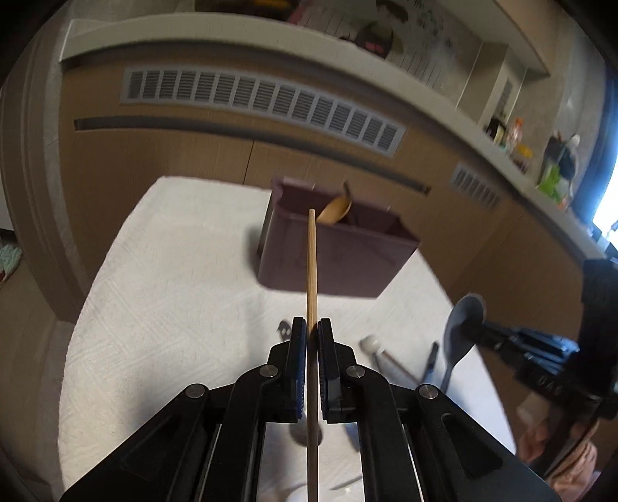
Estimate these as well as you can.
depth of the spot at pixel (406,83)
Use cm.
33.2cm

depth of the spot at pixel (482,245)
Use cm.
72.9cm

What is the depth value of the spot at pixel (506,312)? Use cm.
61.2cm

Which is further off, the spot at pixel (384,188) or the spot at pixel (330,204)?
The spot at pixel (384,188)

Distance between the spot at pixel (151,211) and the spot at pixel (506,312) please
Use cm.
102.0cm

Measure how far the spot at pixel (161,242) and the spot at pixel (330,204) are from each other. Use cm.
22.7cm

